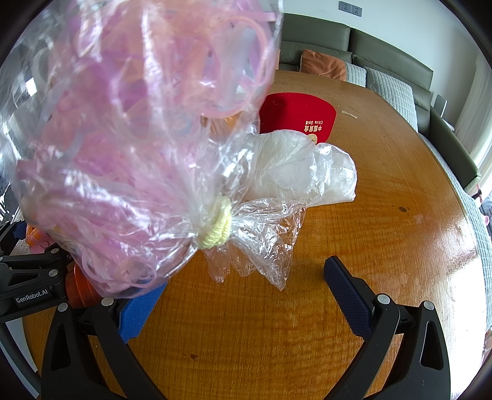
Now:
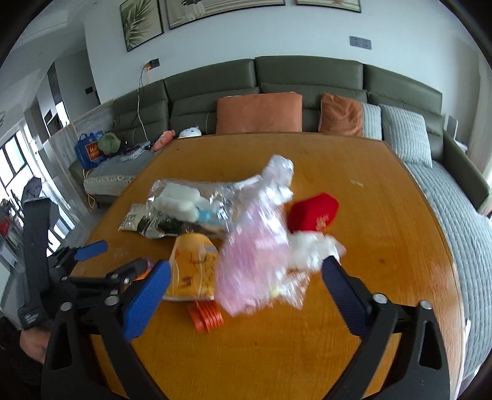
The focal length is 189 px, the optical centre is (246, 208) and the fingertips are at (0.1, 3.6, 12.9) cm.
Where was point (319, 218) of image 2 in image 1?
[309, 122]
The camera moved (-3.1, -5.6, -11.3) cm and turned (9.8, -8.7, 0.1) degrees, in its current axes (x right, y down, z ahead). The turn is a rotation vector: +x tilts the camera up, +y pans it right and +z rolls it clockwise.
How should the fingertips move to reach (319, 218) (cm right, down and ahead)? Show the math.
Same point in image 1: (309, 122)
Lens distortion: too large to triangulate
Depth ≈ 23.6 cm
Right of the camera ≈ 9.7 cm
Down from the camera ≈ 1.2 cm
Offset = (right, down, depth) - fingertips = (9.7, 1.2, 23.6) - (0.1, 3.6, 12.9) = (9.6, -2.4, 10.7) cm
Between the fingers? no
